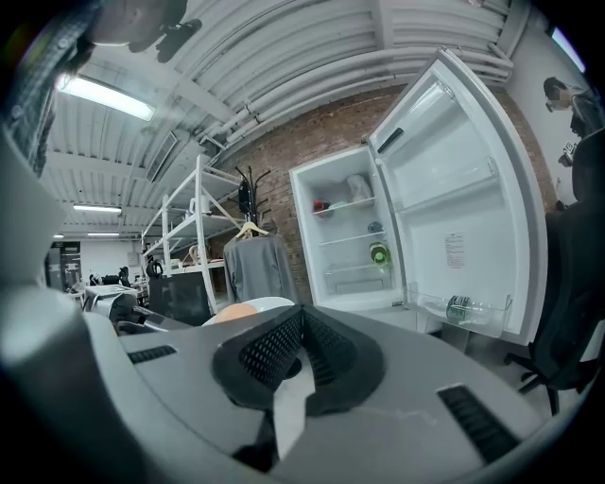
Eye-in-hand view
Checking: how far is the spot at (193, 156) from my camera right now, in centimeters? Around 156.0 cm.
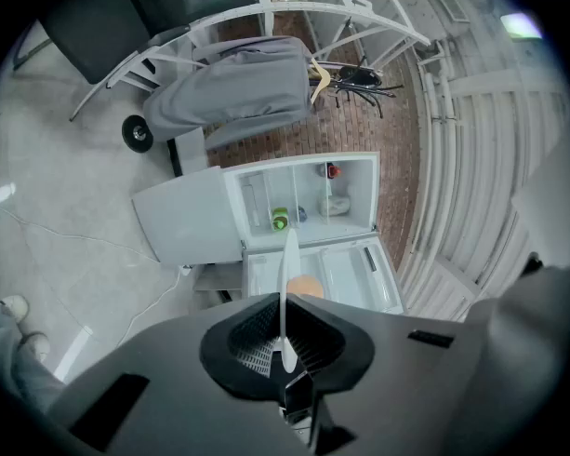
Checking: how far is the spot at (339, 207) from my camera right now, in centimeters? Around 98.0 cm.
